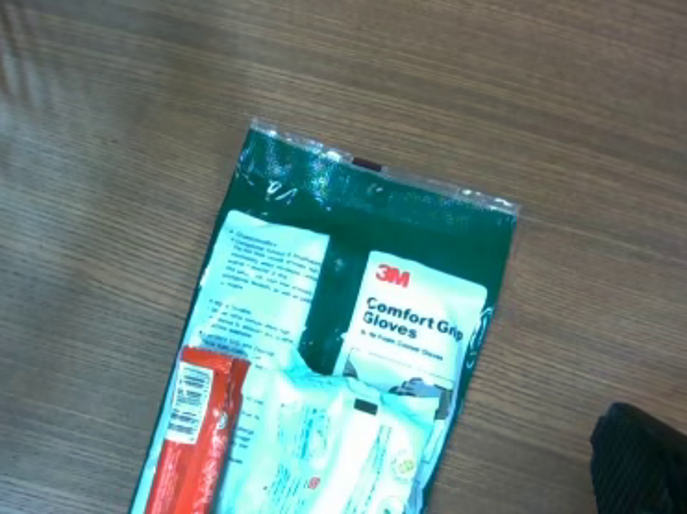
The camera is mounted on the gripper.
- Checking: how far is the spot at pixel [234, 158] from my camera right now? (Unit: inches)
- Somewhere near 11.9in.
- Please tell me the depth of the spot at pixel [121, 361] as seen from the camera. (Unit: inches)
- Looks like 11.0in.
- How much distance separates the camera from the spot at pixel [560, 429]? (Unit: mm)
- The depth is 305mm.
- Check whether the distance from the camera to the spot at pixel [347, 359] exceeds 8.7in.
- Yes.
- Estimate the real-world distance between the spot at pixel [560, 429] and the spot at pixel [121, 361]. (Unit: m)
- approx 0.214m
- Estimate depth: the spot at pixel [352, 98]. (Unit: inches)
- Roughly 12.4in.
